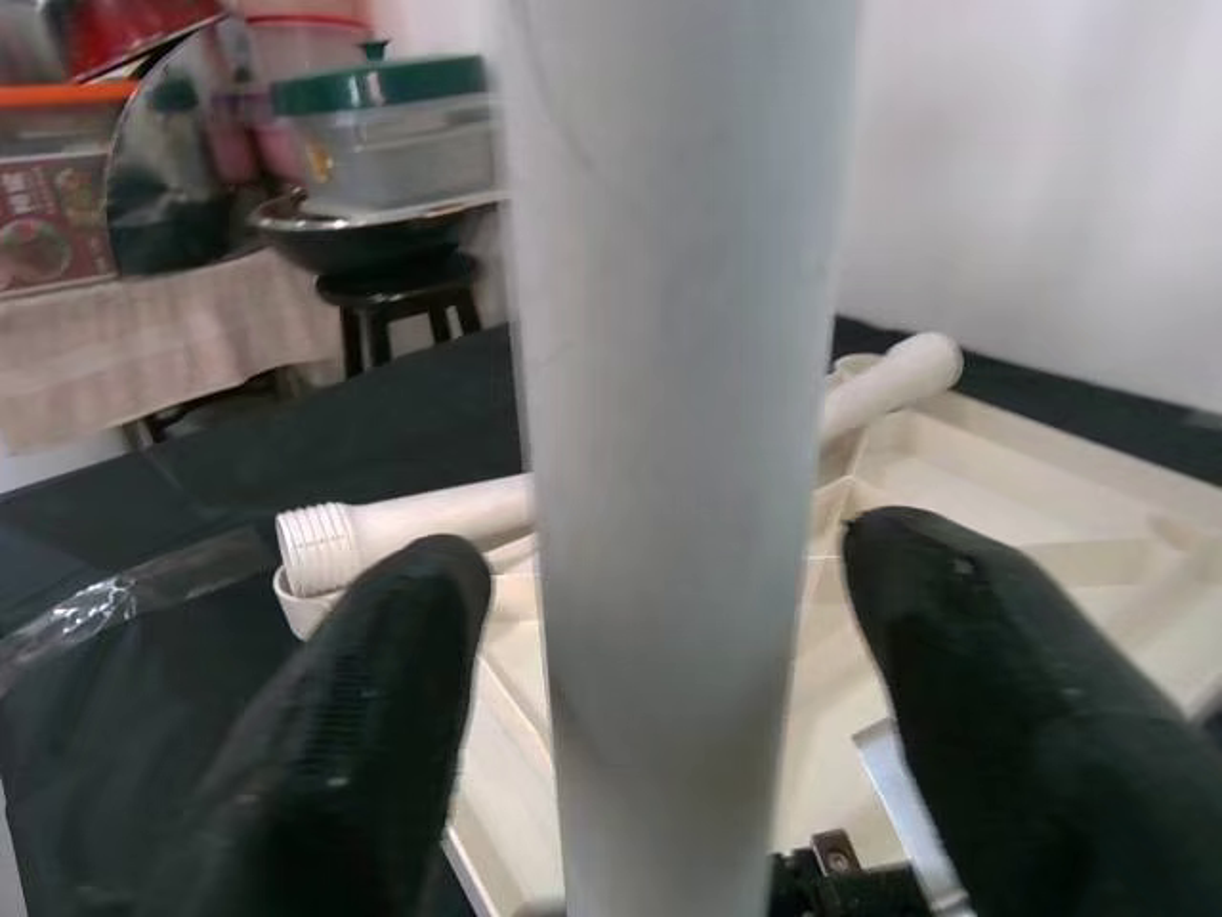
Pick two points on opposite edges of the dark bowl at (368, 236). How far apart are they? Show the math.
True size ≈ 26.0 cm
Opposite edges: (259, 232), (460, 241)
Apparent size = √((460 - 259)² + (241 - 232)²) = 201 px
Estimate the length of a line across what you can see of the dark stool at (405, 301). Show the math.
True size ≈ 20.3 cm
Opposite edges: (342, 324), (477, 276)
Apparent size = √((477 - 342)² + (324 - 276)²) = 143 px
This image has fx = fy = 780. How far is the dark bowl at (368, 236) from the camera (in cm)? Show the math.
Depth = focal length · true size / apparent size = 780 · 26.0 / 201 = 100.9 cm
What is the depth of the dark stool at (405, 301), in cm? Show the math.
Depth = focal length · true size / apparent size = 780 · 20.3 / 143 = 110.7 cm
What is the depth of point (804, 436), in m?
0.081
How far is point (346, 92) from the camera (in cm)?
88.9
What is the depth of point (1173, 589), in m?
0.392
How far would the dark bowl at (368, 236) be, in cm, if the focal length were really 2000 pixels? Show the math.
Depth = focal length · true size / apparent size = 2000 · 26.0 / 201 = 258.7 cm
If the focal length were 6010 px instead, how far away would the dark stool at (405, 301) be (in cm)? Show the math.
Depth = focal length · true size / apparent size = 6010 · 20.3 / 143 = 853.2 cm
